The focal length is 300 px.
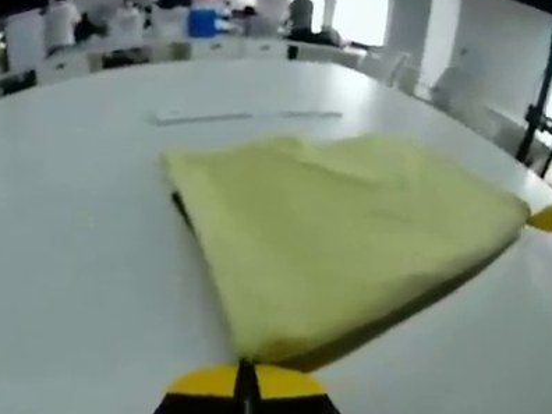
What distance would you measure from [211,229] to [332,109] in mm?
369

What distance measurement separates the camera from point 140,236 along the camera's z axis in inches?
7.07

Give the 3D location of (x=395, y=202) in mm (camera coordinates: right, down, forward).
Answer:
(103, -6, 243)

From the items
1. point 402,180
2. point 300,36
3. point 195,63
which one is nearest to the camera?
point 402,180

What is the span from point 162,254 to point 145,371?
0.077 metres

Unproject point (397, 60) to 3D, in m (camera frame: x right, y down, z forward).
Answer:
(1.057, -1.260, 2.159)

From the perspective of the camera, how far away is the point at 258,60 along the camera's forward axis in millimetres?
896

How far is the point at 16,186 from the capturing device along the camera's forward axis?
212mm

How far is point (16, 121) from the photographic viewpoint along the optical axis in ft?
1.225

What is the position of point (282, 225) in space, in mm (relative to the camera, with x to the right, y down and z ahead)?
(4, 12, 198)

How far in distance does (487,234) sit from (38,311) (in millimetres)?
351

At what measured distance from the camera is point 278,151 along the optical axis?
0.937 ft

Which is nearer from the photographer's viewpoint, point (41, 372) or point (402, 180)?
point (41, 372)

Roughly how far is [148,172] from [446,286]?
25.7cm

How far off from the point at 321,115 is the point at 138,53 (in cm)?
419.1

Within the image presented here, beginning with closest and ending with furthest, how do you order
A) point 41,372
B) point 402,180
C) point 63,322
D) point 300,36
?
point 41,372 < point 63,322 < point 402,180 < point 300,36

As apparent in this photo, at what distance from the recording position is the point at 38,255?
14.9 cm

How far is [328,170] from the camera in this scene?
0.880 ft

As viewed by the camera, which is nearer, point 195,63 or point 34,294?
point 34,294

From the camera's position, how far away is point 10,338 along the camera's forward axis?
98 mm

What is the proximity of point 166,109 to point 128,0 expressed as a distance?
20.691ft

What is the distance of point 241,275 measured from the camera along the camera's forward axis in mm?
150

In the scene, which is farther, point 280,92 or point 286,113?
point 280,92
